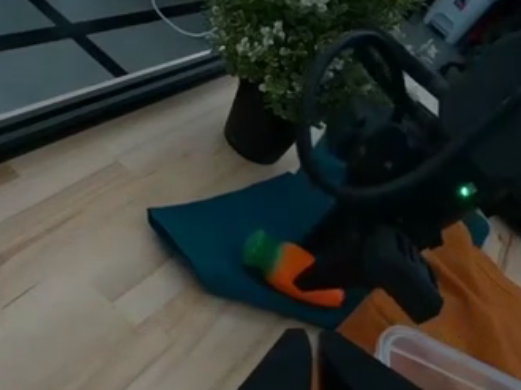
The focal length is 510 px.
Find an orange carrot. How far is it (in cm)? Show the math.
Location: (272, 256)
Endpoints: (281, 291), (307, 252)
Apparent size = sqrt((307 - 281)^2 + (291 - 252)^2) = 47 px
True size: about 3.6 cm
Depth = focal length * true size / apparent size = 510 * 3.6 / 47 = 39.1 cm
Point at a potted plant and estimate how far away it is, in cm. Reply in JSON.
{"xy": [280, 19], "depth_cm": 37.1}
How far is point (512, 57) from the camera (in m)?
0.24
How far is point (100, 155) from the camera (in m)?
0.42
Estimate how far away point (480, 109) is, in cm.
25.3
